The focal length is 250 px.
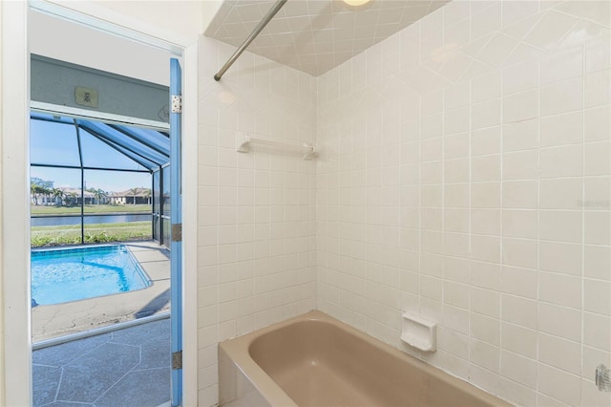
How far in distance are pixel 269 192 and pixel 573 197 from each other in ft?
4.60

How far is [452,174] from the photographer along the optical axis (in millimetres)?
1158

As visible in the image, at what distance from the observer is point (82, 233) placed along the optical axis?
595 cm

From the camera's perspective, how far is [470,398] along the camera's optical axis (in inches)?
41.7

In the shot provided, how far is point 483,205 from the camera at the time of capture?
42.0 inches

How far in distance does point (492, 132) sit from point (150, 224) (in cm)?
766

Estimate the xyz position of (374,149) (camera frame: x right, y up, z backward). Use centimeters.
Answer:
(41, 32, -150)

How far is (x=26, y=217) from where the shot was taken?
39.8 inches

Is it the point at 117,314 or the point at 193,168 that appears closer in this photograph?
the point at 193,168

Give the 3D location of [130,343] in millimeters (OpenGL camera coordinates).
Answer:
(-1535, -1226, -2223)

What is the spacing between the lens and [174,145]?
1.43 metres

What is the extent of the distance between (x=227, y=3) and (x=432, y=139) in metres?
1.16

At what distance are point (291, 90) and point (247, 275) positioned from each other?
1280mm

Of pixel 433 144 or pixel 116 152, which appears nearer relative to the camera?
pixel 433 144

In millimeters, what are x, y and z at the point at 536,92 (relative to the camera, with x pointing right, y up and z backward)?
(847, 409, -932)

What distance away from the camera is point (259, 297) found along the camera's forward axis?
5.32ft

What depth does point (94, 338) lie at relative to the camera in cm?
227

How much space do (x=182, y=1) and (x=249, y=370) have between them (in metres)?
1.92

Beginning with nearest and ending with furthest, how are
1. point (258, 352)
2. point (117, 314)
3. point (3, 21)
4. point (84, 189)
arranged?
point (3, 21) → point (258, 352) → point (117, 314) → point (84, 189)

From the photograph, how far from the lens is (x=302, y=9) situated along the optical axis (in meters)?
1.22

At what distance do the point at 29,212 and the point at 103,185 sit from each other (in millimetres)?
5883

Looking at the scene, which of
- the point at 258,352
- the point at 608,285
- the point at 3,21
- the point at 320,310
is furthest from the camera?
the point at 320,310
